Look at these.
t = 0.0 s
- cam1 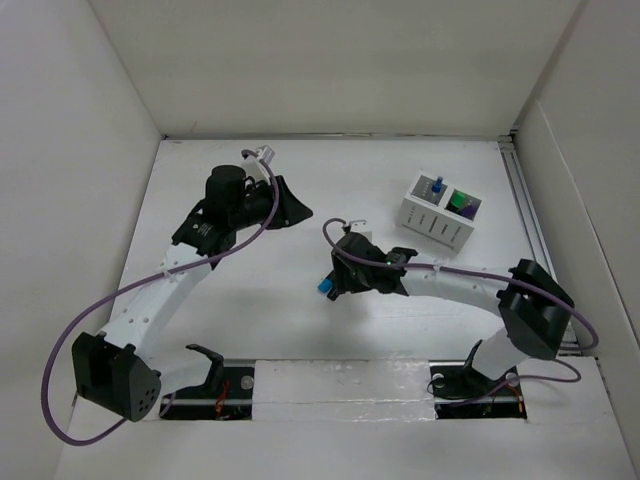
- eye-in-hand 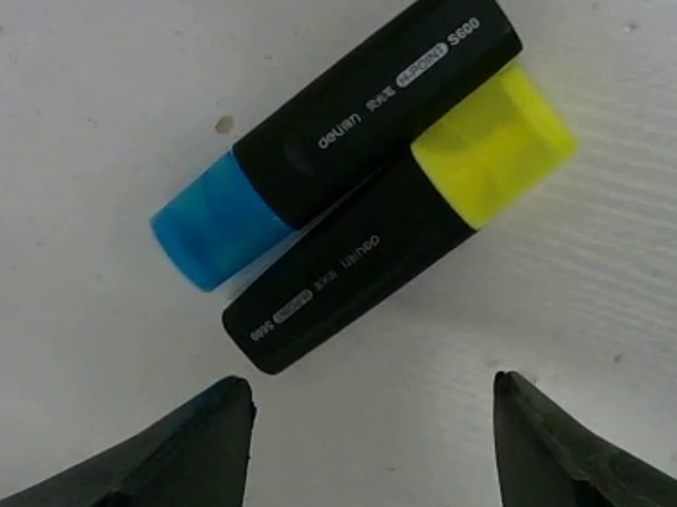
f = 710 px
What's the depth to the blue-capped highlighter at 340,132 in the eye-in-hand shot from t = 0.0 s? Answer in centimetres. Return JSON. {"result_cm": 17.2}
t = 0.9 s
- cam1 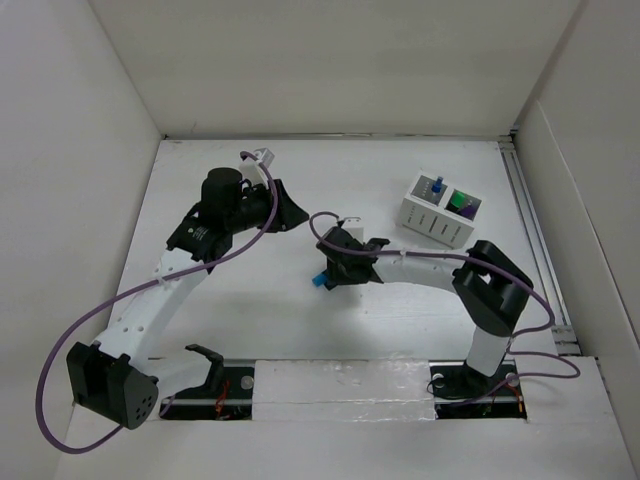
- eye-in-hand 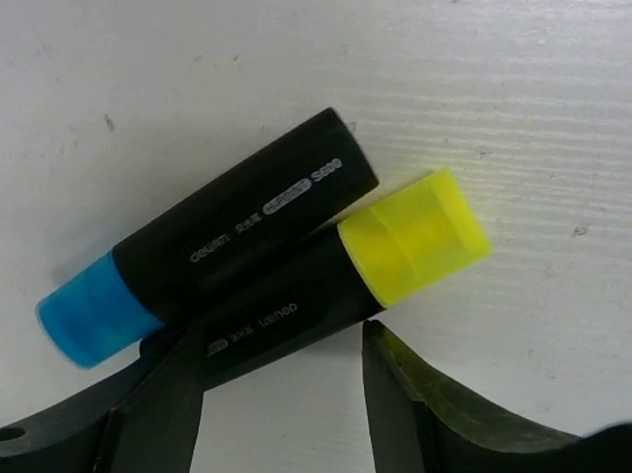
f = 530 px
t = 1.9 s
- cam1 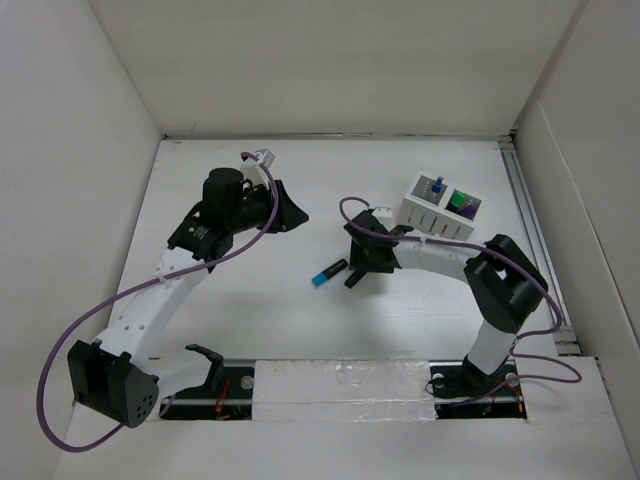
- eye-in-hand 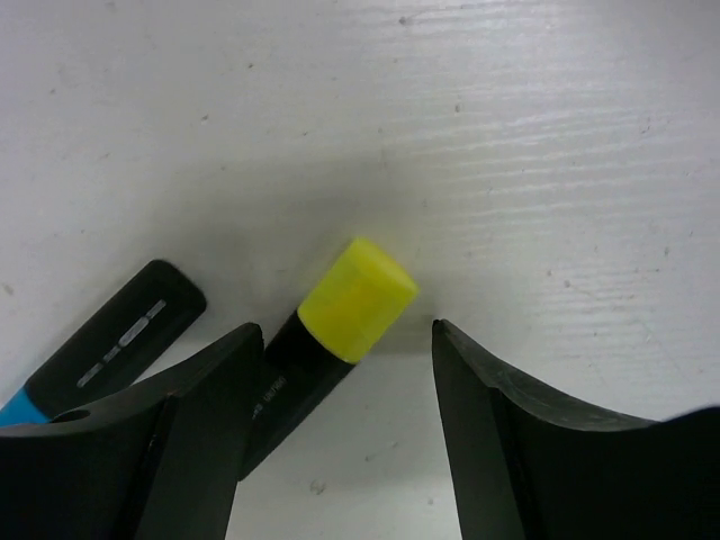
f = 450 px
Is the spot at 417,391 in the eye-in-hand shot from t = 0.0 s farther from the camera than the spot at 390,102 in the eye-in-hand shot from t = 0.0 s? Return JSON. {"result": true}
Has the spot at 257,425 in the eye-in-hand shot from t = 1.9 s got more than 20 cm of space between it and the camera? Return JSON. {"result": false}
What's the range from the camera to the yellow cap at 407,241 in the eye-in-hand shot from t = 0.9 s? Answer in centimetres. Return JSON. {"result_cm": 13.5}
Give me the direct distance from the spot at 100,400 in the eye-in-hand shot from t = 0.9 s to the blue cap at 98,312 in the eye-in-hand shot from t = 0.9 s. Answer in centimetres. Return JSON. {"result_cm": 6.4}
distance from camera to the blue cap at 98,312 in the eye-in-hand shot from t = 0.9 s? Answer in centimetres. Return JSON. {"result_cm": 14.6}
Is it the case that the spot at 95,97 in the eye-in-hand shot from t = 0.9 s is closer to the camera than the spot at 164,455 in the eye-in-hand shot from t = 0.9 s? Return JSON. {"result": false}
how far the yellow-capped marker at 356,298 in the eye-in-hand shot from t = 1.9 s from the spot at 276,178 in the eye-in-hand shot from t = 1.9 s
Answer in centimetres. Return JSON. {"result_cm": 4.5}
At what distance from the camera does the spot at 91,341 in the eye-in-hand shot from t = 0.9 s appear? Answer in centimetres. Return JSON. {"result_cm": 15.0}
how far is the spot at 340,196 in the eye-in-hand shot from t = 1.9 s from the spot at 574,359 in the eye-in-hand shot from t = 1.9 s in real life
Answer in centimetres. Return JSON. {"result_cm": 9.9}
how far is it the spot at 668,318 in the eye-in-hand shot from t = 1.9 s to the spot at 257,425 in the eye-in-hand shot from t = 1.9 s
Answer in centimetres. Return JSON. {"result_cm": 14.6}
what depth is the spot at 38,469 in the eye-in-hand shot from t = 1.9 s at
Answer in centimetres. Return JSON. {"result_cm": 4.9}
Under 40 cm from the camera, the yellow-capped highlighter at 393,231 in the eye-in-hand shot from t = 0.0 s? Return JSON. {"result": true}
